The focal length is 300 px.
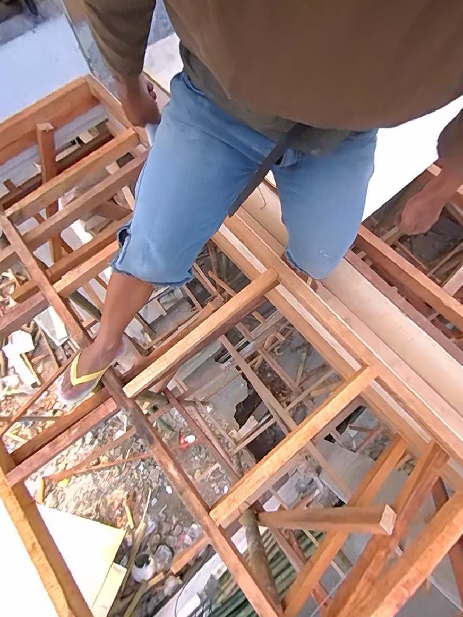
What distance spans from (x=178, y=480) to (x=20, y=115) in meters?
1.551

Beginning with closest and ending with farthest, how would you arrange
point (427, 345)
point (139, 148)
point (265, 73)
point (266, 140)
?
point (265, 73) < point (266, 140) < point (427, 345) < point (139, 148)

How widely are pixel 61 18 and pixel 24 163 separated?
2.034ft

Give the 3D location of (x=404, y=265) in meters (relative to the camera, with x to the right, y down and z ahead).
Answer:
(0.565, -0.139, 0.977)

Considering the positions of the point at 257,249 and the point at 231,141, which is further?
the point at 257,249

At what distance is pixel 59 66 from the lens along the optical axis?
123.5 cm

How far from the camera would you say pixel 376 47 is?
20.1cm

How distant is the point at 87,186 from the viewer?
4.012 ft

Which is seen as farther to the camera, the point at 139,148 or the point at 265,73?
the point at 139,148

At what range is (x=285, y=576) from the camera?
68.61 inches

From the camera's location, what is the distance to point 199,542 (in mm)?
1706

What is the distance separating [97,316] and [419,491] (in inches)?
72.90

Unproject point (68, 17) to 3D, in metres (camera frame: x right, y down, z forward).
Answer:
(-0.629, -1.120, 1.154)

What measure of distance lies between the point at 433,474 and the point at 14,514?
1189mm

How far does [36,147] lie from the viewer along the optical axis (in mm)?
1428

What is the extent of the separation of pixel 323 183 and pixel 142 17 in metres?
0.390

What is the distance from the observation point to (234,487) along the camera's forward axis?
2.772ft

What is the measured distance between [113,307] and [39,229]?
2.270 feet

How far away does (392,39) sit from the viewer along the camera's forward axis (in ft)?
0.637

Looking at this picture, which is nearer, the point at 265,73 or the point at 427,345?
the point at 265,73

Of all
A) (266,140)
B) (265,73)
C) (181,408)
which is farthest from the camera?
(181,408)

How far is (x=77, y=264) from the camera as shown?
140.7 cm

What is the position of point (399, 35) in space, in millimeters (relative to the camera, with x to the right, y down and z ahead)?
(107, -175, 192)
